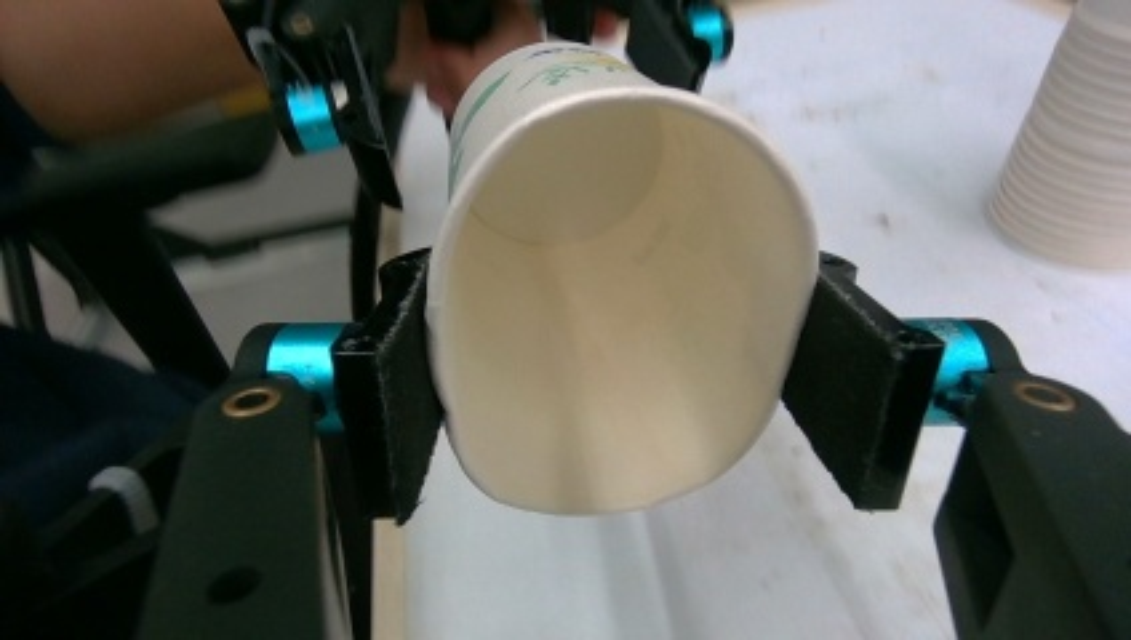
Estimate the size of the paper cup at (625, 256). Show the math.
Real span ~ 7.1 cm
Opposite edges: (586, 512), (652, 83)
Span in the image = sqrt((652 - 586)**2 + (512 - 83)**2) = 434 px
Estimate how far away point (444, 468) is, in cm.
24.0
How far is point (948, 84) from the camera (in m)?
0.388
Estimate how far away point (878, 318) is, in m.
0.081
